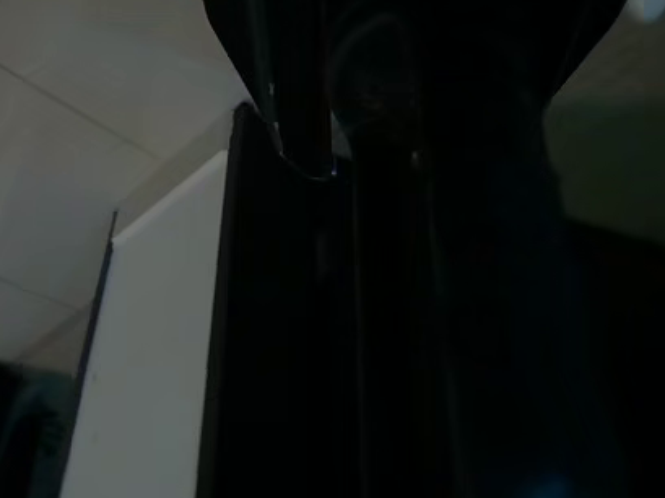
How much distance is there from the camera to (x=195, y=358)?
2.604 feet

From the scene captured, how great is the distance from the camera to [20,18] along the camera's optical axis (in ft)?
2.78

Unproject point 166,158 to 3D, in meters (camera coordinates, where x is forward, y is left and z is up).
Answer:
(1.061, 0.273, 0.149)

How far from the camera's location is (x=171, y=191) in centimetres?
101.9

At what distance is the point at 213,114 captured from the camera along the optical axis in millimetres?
997

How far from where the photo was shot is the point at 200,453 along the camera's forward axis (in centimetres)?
71.4

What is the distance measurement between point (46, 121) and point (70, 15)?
19.5 centimetres

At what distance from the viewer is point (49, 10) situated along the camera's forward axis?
2.765 feet

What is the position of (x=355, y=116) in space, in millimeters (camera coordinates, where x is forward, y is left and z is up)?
(71, -2, 15)

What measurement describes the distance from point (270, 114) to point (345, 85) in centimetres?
1.0

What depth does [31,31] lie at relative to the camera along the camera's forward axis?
86.3 cm

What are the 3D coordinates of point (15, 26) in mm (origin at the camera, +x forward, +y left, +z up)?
(858, 425, 298)

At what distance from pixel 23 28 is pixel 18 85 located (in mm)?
98

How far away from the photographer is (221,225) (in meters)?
0.87

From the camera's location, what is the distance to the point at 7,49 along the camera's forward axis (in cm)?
88.2

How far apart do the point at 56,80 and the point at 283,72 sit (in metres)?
0.97

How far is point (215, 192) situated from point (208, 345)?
0.24 meters

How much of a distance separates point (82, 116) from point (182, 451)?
54.0 centimetres
